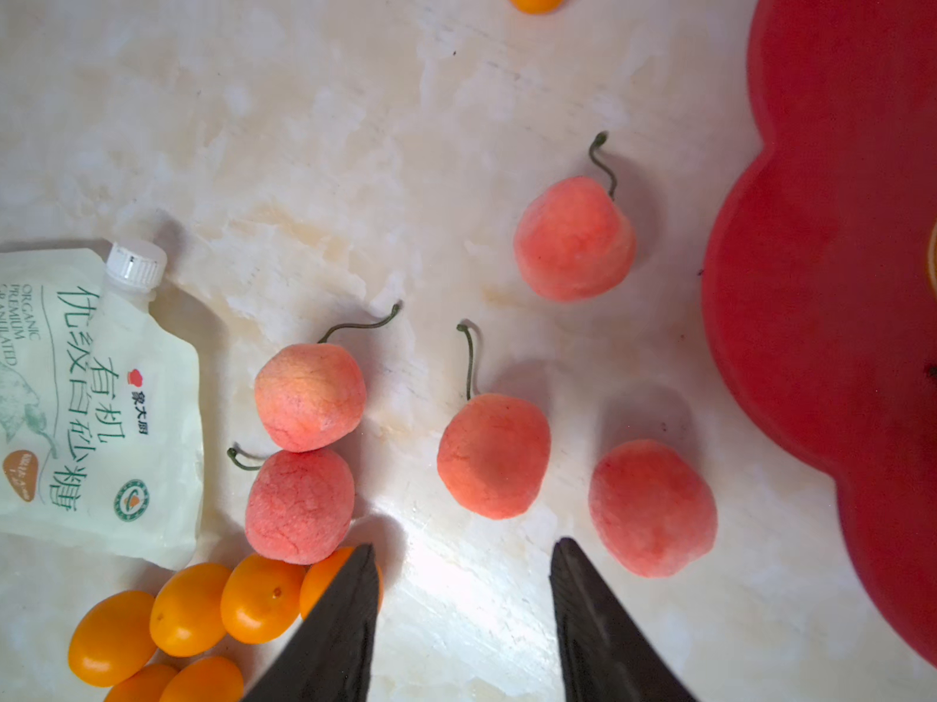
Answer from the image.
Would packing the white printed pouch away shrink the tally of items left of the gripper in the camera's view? yes
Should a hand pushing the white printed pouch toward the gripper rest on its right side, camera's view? no
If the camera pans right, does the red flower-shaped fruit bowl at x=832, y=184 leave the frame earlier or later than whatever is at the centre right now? later
